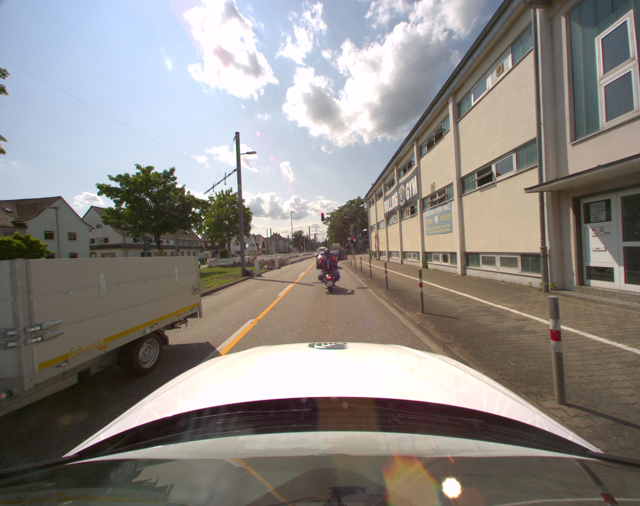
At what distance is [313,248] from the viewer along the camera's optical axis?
66021 mm

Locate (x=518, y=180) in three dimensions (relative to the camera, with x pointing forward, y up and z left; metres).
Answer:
(7.35, 2.15, -5.96)

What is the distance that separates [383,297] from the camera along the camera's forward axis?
7570 millimetres

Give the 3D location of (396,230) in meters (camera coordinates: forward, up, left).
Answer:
(20.51, 1.82, -6.14)

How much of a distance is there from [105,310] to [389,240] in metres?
22.1

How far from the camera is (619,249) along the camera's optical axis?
595cm

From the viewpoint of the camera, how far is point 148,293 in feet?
10.4

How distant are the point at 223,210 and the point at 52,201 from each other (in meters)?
19.6

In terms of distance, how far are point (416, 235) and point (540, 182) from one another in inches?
383

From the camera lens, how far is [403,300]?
658 cm

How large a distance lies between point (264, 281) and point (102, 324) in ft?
36.2

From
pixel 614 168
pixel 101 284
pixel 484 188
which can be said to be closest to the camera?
pixel 101 284

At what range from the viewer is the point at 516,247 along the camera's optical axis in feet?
24.9

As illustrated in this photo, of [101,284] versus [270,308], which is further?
[270,308]

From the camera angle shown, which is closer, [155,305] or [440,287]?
[155,305]

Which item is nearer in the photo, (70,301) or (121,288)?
(70,301)

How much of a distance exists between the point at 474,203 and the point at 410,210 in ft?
21.9

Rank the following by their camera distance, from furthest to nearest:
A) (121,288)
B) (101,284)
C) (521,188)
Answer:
(521,188) > (121,288) > (101,284)

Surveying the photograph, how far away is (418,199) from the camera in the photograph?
14833mm

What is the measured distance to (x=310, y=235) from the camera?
195 ft

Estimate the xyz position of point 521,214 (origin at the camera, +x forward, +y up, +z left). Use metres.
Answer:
(7.30, 1.13, -6.02)

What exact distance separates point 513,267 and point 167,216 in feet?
78.8

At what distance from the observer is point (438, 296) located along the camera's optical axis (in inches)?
267
